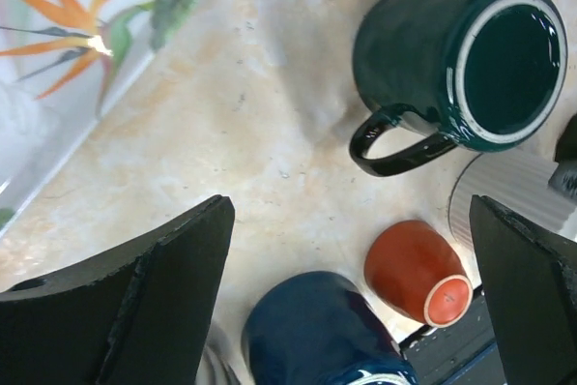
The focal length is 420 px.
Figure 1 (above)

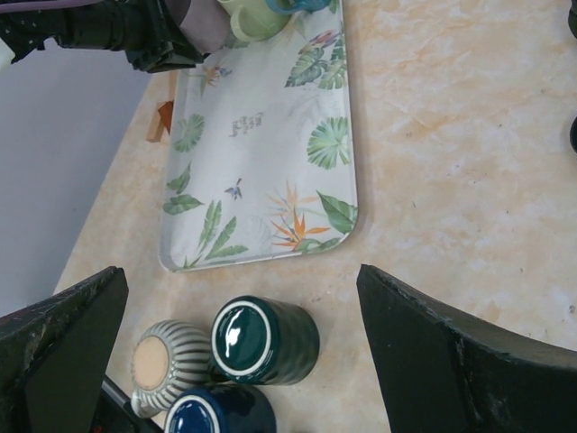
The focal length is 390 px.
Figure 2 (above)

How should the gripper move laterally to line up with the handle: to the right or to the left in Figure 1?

Right

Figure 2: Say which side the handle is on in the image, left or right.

Left

